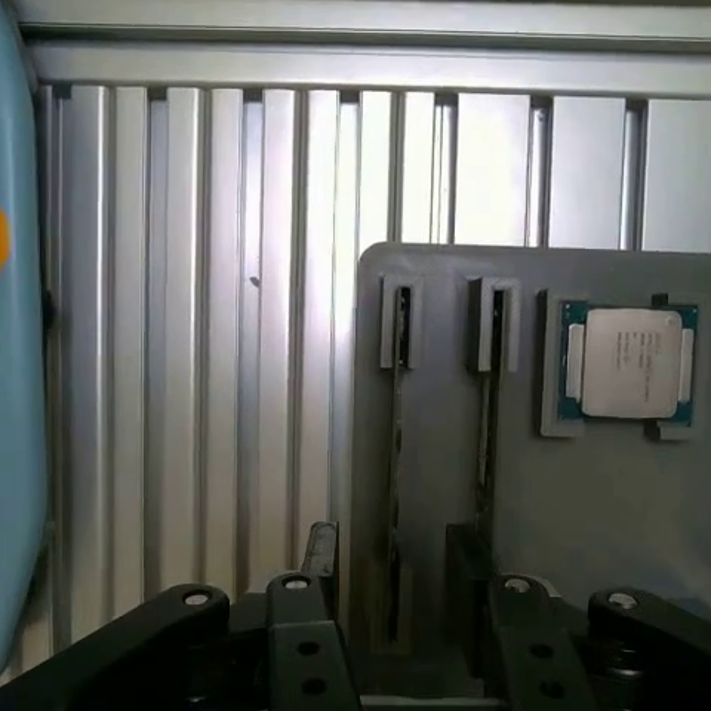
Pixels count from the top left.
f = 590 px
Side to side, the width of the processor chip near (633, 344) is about 3.8 cm.
